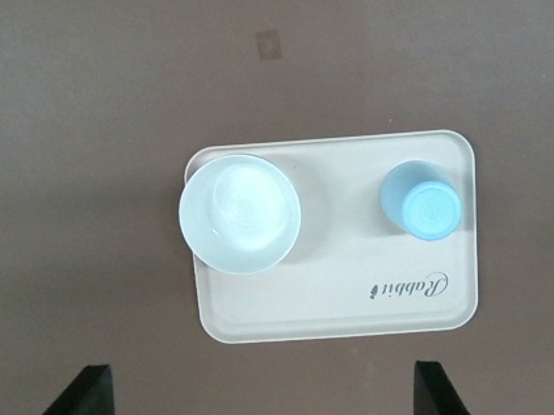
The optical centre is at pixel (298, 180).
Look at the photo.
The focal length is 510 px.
I need the 3D location of the light blue cup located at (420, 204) in the camera's coordinate frame (x right, y down, z forward). What is it in millimetres? [107, 21, 446]
